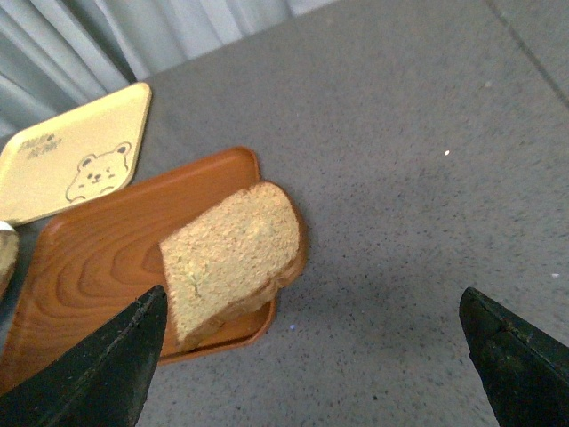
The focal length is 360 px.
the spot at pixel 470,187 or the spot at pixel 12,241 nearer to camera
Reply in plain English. The spot at pixel 470,187 is closer to the camera.
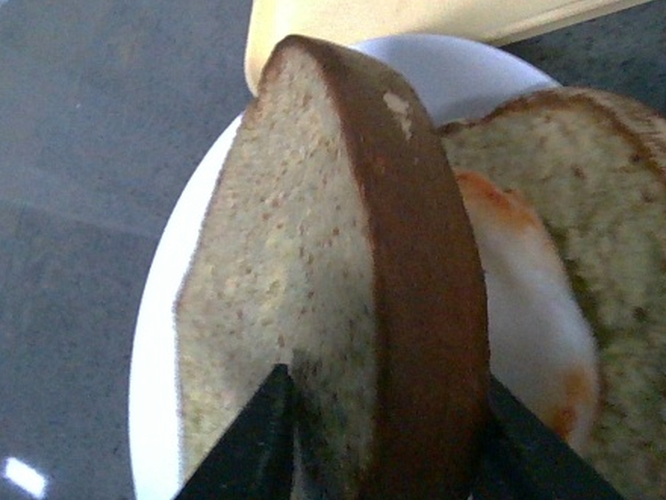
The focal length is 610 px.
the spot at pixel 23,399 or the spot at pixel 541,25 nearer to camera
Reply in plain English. The spot at pixel 541,25 is closer to the camera.
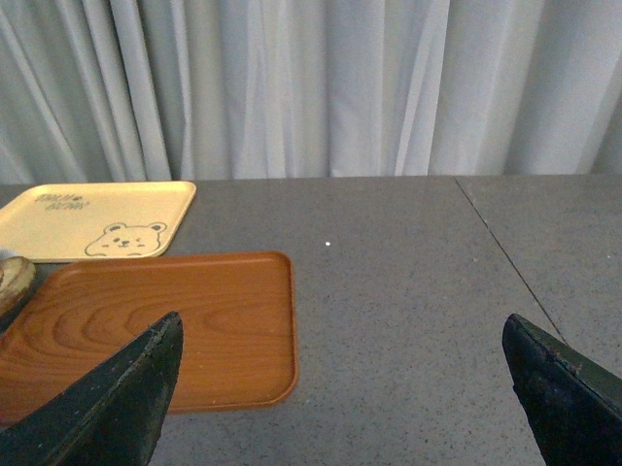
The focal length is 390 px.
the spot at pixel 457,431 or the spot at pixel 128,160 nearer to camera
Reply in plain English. The spot at pixel 457,431 is closer to the camera.
